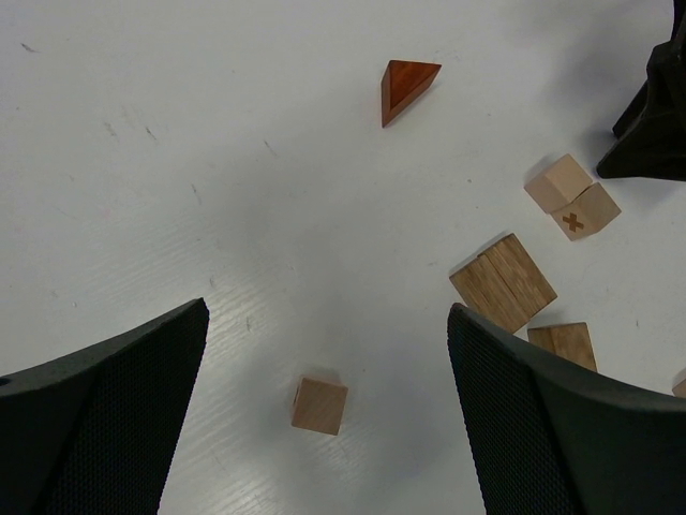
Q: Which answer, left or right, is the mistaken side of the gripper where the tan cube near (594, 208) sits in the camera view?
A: left
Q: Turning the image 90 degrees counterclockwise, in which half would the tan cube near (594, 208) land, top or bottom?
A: top
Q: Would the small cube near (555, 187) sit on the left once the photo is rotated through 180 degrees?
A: yes
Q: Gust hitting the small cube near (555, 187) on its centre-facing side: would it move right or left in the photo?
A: right
